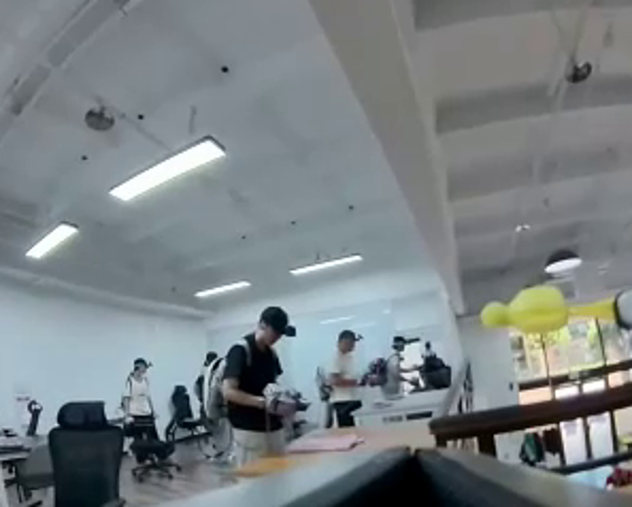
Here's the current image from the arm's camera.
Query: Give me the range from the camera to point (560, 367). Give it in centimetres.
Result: roughly 468.1 centimetres
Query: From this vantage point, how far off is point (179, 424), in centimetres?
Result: roughly 483.7 centimetres
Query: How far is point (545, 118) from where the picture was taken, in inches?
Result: roughly 113.5 inches
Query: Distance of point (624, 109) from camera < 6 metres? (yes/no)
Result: yes
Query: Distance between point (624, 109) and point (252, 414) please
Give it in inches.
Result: roughly 191.3 inches
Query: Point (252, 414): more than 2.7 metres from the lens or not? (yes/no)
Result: no
